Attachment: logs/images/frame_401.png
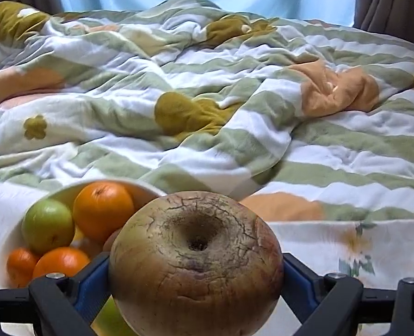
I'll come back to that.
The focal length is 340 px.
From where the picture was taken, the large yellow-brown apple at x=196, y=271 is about 103mm away.
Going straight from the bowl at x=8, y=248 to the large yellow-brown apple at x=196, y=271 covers 266mm.
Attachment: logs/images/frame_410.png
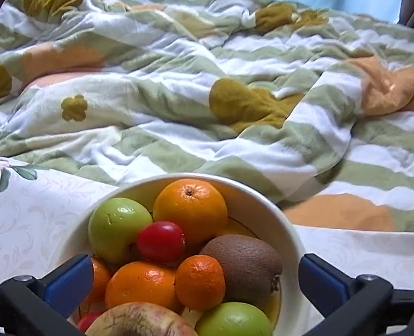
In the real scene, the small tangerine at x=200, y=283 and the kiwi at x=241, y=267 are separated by 37mm, point to point.
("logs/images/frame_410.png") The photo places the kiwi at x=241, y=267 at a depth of 223mm.
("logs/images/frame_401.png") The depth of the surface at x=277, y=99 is 672mm.
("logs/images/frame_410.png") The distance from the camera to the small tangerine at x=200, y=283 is 197mm.
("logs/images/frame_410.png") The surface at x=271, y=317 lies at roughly 224mm from the camera.
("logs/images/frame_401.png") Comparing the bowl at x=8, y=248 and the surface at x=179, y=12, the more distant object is the surface at x=179, y=12.
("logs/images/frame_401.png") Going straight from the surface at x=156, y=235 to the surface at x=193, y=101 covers 607mm.
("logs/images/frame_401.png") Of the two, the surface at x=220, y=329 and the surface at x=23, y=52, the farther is the surface at x=23, y=52.
